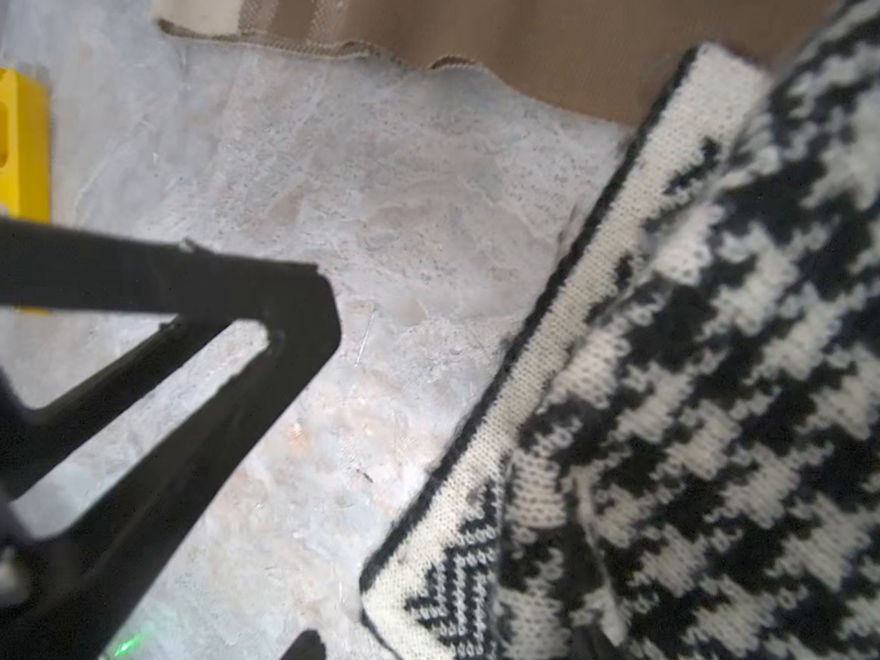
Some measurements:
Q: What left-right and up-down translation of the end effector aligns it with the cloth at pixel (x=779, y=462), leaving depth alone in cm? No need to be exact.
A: 8 to the right, 2 up
